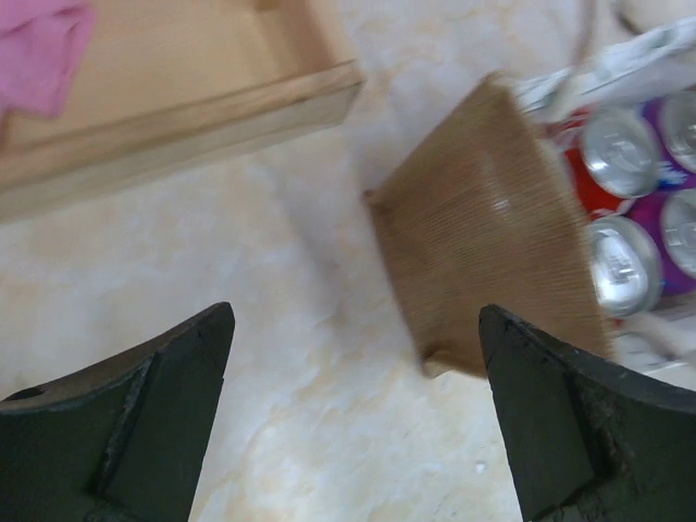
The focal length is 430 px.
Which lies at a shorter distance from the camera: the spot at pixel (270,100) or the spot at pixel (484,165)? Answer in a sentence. Checking the spot at pixel (270,100) against the spot at pixel (484,165), the one with less depth is the spot at pixel (484,165).
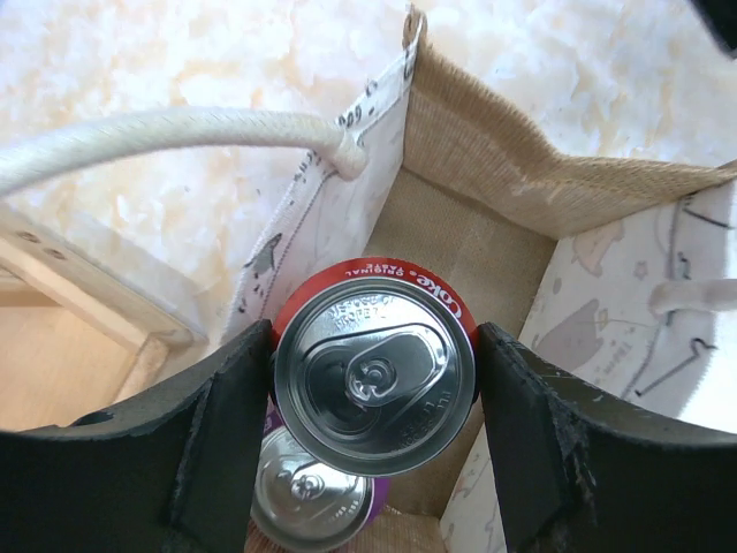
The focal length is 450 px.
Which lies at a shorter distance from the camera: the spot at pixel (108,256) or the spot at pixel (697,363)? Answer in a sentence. Checking the spot at pixel (108,256) against the spot at pixel (697,363), the one with less depth is the spot at pixel (697,363).
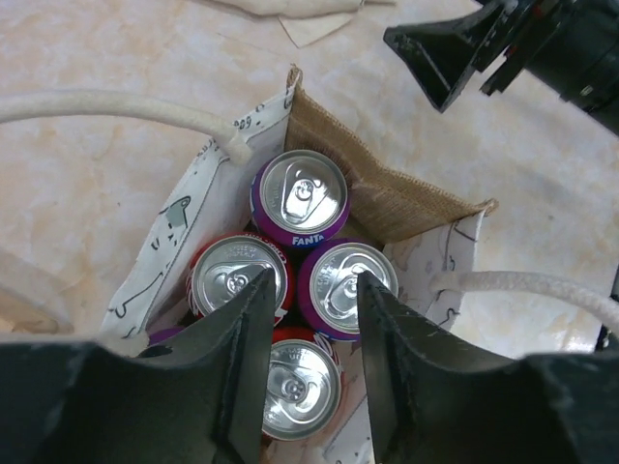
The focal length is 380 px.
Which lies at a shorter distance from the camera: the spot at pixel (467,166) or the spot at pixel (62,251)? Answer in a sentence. Checking the spot at pixel (467,166) against the spot at pixel (62,251), the one with less depth is the spot at pixel (62,251).
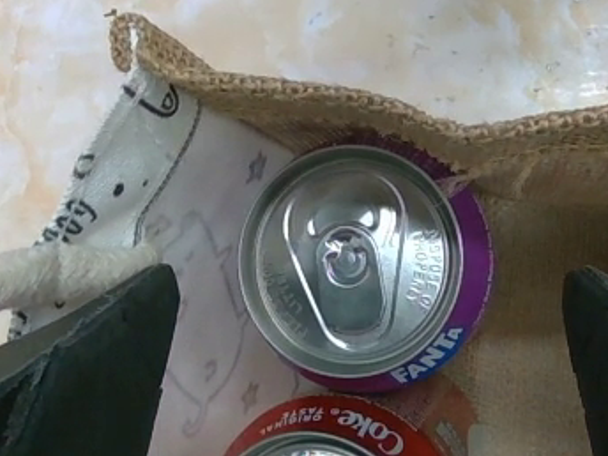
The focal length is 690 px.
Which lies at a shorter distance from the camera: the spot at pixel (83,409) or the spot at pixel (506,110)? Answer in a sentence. Checking the spot at pixel (83,409) against the spot at pixel (506,110), the one with less depth is the spot at pixel (83,409).
